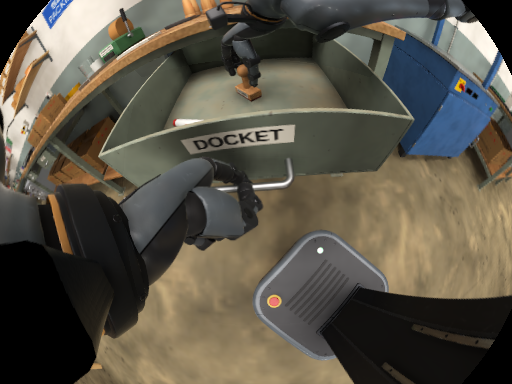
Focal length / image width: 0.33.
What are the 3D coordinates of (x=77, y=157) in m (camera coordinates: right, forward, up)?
(-1.168, 0.647, 0.226)

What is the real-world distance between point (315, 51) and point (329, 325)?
868mm

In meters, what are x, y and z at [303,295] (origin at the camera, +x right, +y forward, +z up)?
(0.159, 0.481, -0.347)

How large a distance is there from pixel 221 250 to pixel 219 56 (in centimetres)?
84.8

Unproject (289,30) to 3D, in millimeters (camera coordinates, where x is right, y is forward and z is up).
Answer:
(98, 329, 474)

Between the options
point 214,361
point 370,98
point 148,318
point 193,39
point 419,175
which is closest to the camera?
point 370,98

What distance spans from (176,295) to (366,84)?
111.6cm

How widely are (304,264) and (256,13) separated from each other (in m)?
0.64

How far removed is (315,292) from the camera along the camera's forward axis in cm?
47.8

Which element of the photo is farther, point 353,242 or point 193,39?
point 353,242

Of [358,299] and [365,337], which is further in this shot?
[358,299]

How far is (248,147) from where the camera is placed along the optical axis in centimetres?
18.4

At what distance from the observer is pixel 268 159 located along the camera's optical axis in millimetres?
205

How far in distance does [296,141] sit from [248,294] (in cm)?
78.0

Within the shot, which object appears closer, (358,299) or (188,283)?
(358,299)

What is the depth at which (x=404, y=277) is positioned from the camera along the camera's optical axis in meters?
0.60

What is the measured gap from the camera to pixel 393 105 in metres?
0.15

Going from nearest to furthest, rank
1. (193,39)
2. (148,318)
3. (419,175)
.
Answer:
(193,39)
(148,318)
(419,175)

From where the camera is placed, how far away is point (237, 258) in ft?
2.63

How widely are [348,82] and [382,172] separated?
2.947 ft

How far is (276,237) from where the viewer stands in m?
0.82

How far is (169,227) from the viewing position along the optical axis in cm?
6.2

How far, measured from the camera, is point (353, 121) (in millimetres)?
142
